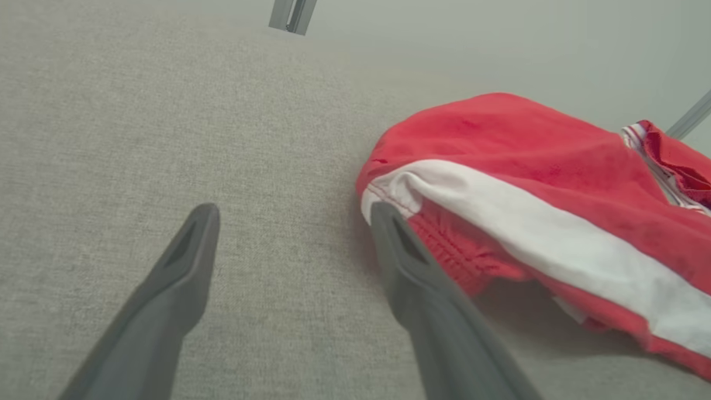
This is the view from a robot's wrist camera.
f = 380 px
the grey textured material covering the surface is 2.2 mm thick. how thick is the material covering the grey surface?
2.2 mm

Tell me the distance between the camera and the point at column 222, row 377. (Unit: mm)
132

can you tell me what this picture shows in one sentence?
a red and white piece of clothing lies on a grey textured surface, with two dark gripper fingers reaching in from the bottom.

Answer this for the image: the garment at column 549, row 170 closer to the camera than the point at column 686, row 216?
yes

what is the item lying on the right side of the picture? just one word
clothing

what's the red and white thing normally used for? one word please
wearing

